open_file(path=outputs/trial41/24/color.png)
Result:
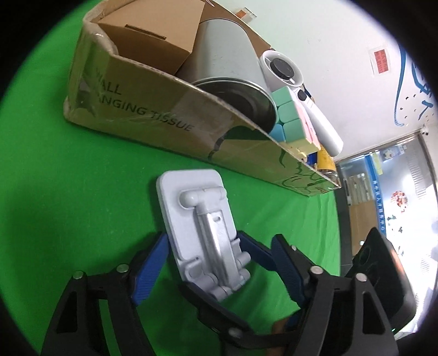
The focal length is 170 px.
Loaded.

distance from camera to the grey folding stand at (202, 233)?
124 mm.
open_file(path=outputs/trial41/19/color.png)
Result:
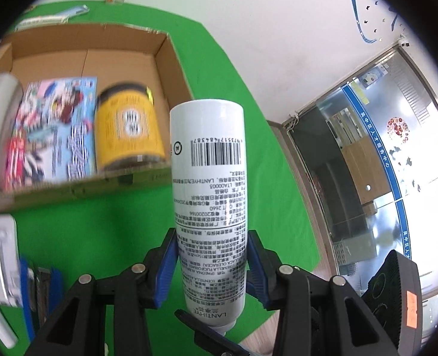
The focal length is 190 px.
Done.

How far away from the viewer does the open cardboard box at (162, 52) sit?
Approximately 322 mm.
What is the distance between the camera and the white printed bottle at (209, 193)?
Roughly 88 mm.
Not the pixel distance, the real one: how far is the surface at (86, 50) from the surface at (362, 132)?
Around 2135 mm.
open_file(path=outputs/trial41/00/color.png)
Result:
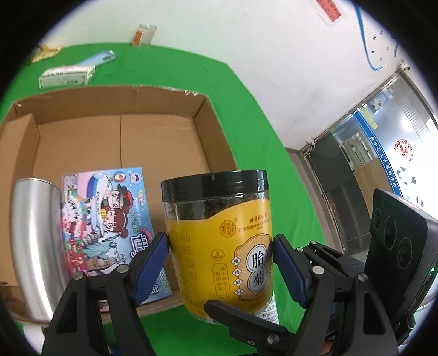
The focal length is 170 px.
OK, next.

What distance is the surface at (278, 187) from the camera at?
I'd estimate 417 mm.
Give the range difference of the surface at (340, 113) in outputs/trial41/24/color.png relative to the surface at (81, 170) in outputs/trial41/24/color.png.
Roughly 1009 mm farther from the camera.
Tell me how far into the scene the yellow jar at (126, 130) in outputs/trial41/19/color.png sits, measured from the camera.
Depth: 155 mm.
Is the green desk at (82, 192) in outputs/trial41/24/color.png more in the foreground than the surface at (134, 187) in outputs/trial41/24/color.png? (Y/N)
Y
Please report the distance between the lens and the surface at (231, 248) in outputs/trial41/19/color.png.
Roughly 93 mm from the viewpoint.
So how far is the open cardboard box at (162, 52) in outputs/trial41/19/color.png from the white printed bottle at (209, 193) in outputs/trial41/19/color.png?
That's roughly 385 mm.
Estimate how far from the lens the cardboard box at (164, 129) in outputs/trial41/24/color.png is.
Maybe 117 mm.
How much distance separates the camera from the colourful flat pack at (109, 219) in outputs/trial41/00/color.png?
Maybe 186 mm.
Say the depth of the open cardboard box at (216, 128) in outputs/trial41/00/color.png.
299 mm or so.
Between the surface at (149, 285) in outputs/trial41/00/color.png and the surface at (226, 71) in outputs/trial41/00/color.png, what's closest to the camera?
Closer: the surface at (149, 285) in outputs/trial41/00/color.png
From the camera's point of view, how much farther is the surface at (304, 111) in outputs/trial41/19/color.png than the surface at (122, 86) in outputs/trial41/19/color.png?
Roughly 1746 mm.
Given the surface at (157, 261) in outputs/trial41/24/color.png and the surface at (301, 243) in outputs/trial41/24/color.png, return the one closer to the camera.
The surface at (157, 261) in outputs/trial41/24/color.png, it seems.
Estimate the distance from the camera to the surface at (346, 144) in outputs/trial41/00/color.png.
About 1542 mm from the camera.
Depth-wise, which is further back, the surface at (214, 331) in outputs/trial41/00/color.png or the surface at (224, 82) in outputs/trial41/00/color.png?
The surface at (224, 82) in outputs/trial41/00/color.png sits farther back.
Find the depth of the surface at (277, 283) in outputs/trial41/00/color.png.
288 mm.
